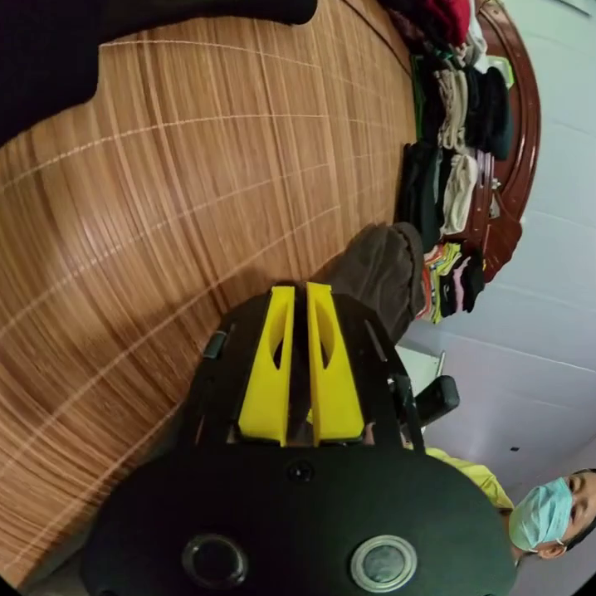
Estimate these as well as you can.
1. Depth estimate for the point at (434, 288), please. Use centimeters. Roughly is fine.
Estimated at 137 cm.
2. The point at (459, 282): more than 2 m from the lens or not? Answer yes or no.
no
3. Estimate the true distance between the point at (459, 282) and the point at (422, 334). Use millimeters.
Roughly 921 mm.
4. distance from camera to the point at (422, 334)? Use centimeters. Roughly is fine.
Approximately 208 cm.
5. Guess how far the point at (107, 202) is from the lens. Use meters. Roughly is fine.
0.11 m from the camera.
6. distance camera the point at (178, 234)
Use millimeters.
It's 162 mm away.
